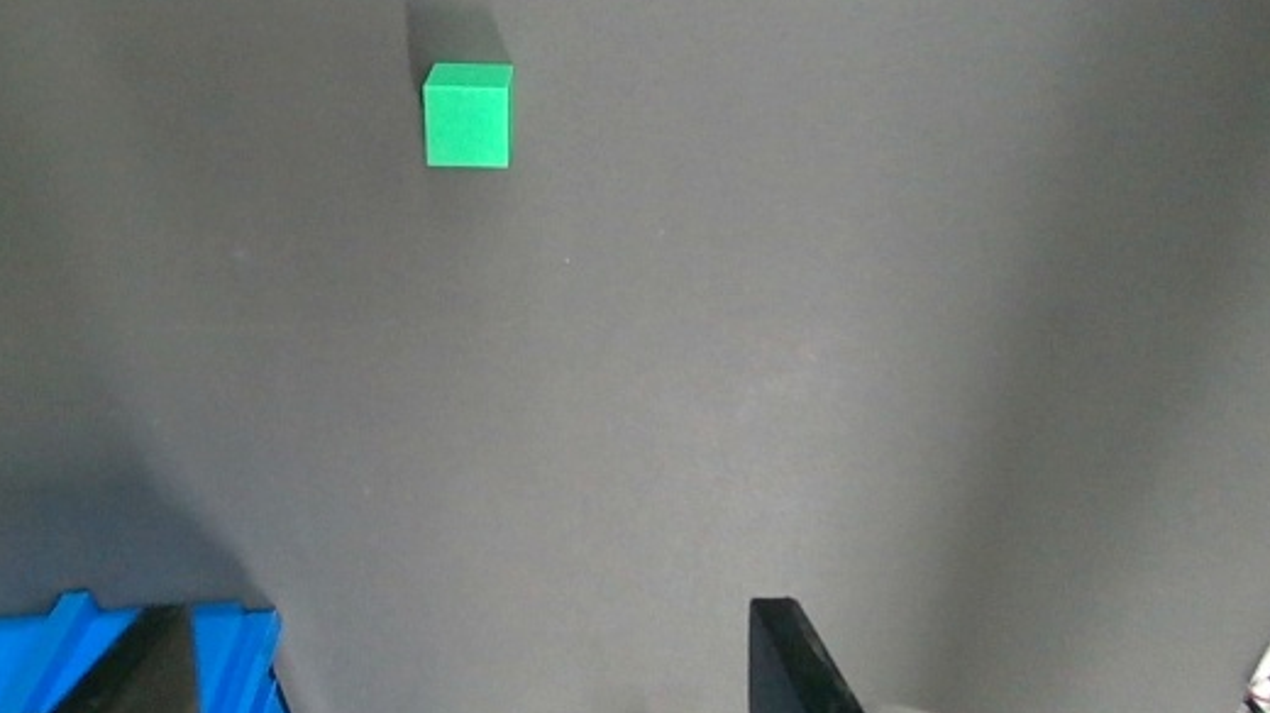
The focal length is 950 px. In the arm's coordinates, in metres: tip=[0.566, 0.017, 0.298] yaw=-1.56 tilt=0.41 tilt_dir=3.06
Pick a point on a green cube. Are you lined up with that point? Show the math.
Green cube: pixel (465, 94)
Where the gripper would land: (536, 128)
Error right in the picture ≈ -0.028 m
Error up in the picture ≈ 0.025 m
Picture right, in the arm's axes = (cos(yaw), sin(yaw)) = (cos(-1.56), sin(-1.56)) = (0.011, -1.000)
Picture up, in the arm's axes = (-sin(yaw), cos(yaw)) = (1.000, 0.011)
Move = error right × picture right + error up × picture up = -0.028 × (0.011, -1.000) + 0.025 × (1.000, 0.011) = (0.025, 0.028) m
Target = tip + move = (0.566, 0.017) + (0.025, 0.028) = (0.591, 0.045) m
Distance to move = √(0.025² + 0.028²) = 0.038 m
Lined up (within 0.02 m)? 0.038 ≥ 0.02, so no
